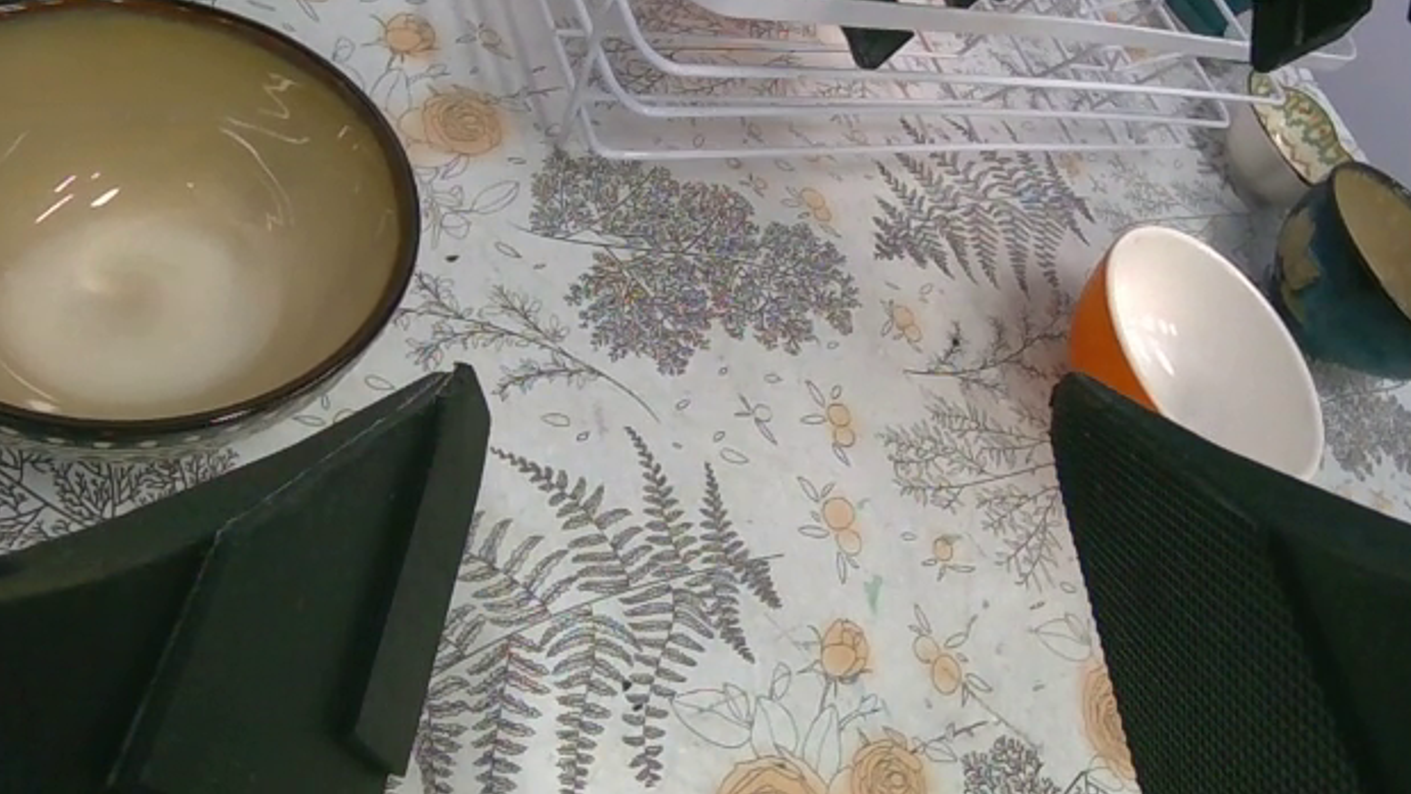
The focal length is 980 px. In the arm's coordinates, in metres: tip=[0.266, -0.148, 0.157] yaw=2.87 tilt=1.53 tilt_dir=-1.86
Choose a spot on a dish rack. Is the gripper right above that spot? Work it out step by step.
Dish rack: pixel (712, 71)
Spot straight below the gripper: (486, 635)
Offset right in the picture ≈ 0.048 m
Offset up in the picture ≈ 0.226 m
Picture right, in the arm's axes = (cos(yaw), sin(yaw)) = (cos(2.87), sin(2.87)) = (-0.963, 0.268)
Picture up, in the arm's axes = (-sin(yaw), cos(yaw)) = (-0.268, -0.963)
Move = offset right × picture right + offset up × picture up = 0.048 × (-0.963, 0.268) + 0.226 × (-0.268, -0.963) = (-0.107, -0.205) m
Target = tip + move = (0.266, -0.148) + (-0.107, -0.205) = (0.159, -0.353) m
Length of the move = √((-0.107)² + (-0.205)²) = 0.231 m
Lined up (within 0.02 m)? 0.231 ≥ 0.02, so no
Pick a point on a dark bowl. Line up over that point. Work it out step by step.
Dark bowl: pixel (1377, 293)
Spot straight below the gripper: (486, 635)
Offset right in the picture ≈ 0.385 m
Offset up in the picture ≈ 0.201 m
Picture right, in the arm's axes = (cos(yaw), sin(yaw)) = (cos(2.87), sin(2.87)) = (-0.963, 0.268)
Picture up, in the arm's axes = (-sin(yaw), cos(yaw)) = (-0.268, -0.963)
Move = offset right × picture right + offset up × picture up = 0.385 × (-0.963, 0.268) + 0.201 × (-0.268, -0.963) = (-0.425, -0.090) m
Target = tip + move = (0.266, -0.148) + (-0.425, -0.090) = (-0.159, -0.238) m
Length of the move = √((-0.425)² + (-0.090)²) = 0.434 m
Lined up before the move (within 0.02 m)? 0.434 ≥ 0.02, so no
